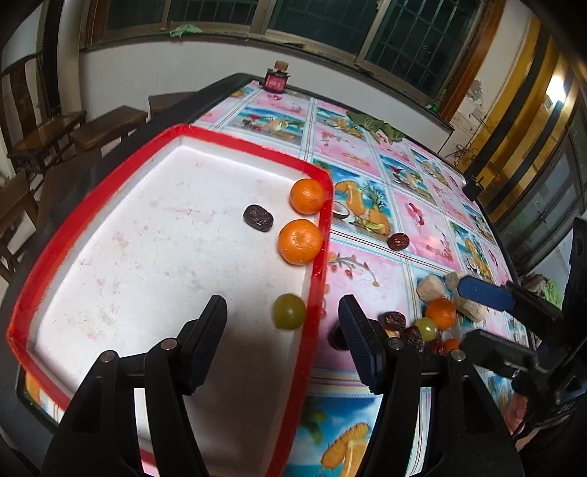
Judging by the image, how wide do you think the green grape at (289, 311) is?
About 23 millimeters, judging by the image.
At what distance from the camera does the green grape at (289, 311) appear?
Around 145 millimeters.
